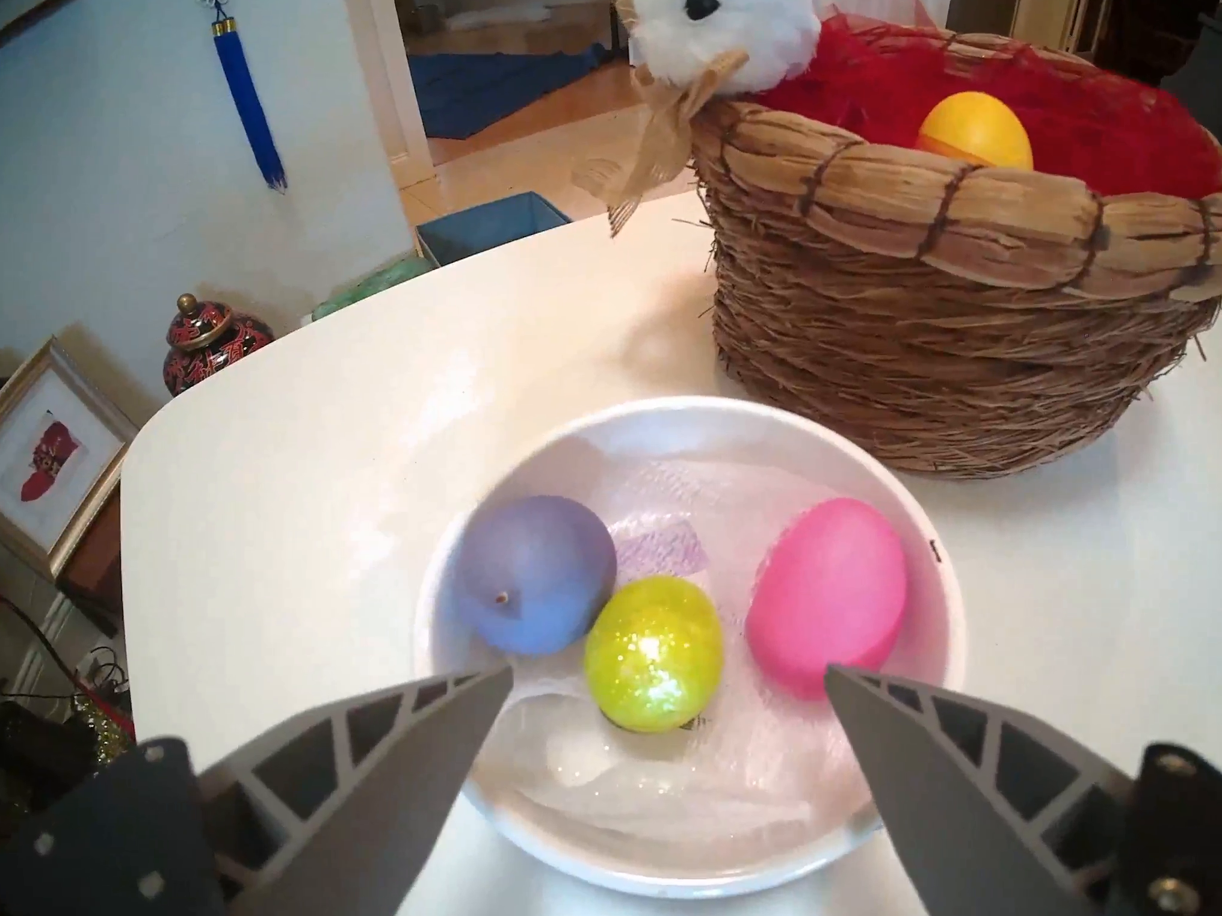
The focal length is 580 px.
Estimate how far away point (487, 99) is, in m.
2.973
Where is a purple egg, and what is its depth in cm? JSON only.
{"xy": [536, 574], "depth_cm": 14.2}
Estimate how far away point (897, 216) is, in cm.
14.7
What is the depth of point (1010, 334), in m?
0.165
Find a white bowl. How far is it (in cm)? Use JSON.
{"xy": [691, 874], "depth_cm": 10.7}
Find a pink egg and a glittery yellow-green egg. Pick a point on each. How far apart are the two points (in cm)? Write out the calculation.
Pink egg: pixel (828, 593), depth ~ 14.4 cm
Glittery yellow-green egg: pixel (651, 652), depth ~ 13.6 cm
Difference across the image ~ 4.6 cm
Depth difference = 14.4 - 13.6 = 0.8 cm
Total distance = sqrt(difference across the image**2 + depth difference**2) = sqrt(4.6**2 + 0.8**2) = 4.7 cm
